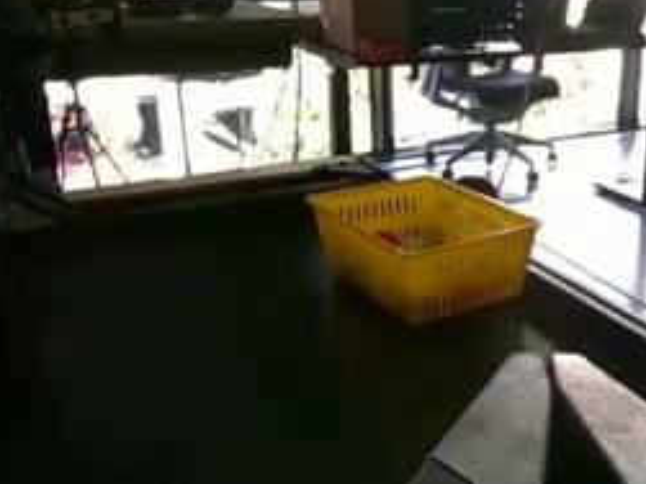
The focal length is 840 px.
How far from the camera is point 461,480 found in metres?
0.069

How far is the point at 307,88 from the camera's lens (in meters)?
3.321

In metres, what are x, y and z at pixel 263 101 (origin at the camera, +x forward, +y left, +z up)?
(3.407, 0.217, 0.555)

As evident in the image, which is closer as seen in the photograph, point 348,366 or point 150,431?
point 150,431

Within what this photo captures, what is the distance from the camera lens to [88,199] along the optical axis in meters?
0.805

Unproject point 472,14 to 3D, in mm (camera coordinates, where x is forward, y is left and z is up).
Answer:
(2527, -462, 700)

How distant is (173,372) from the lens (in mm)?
515

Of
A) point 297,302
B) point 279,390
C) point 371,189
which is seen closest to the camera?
point 279,390

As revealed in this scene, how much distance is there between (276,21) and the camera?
1.169 meters

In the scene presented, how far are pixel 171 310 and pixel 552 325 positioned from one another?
10.29 inches

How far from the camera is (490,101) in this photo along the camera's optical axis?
12.369ft

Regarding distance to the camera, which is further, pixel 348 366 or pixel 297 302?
pixel 297 302

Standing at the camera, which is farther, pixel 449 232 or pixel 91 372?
pixel 449 232

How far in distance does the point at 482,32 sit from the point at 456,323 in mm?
2165

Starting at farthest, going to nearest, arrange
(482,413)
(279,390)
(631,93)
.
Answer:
(631,93) > (279,390) > (482,413)

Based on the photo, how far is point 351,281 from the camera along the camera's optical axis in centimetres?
62.7

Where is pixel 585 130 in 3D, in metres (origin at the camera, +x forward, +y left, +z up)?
(4.176, -1.363, 0.583)

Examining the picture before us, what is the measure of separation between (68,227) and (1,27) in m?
0.252

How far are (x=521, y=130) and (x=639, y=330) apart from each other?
12.175 feet

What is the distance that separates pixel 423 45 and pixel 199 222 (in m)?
1.894

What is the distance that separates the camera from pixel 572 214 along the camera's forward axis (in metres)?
3.397

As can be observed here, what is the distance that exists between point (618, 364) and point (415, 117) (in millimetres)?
3544

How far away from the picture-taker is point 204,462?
0.421 m
